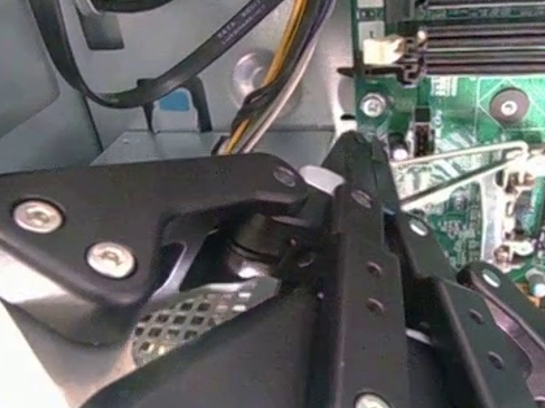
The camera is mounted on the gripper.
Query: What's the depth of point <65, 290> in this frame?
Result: Maybe 6.8 cm.
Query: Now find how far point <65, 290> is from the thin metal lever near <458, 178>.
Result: Best guess: 13.7 cm.
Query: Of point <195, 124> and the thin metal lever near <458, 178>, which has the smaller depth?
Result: It's the thin metal lever near <458, 178>.
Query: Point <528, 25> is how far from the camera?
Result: Approximately 14.1 cm.
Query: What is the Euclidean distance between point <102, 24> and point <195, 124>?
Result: The distance is about 4.9 cm.
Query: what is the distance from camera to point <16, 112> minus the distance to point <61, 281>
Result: About 11.2 cm.
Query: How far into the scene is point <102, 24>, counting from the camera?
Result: I'd estimate 19.2 cm.
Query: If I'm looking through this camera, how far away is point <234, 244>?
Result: About 11.3 cm from the camera.
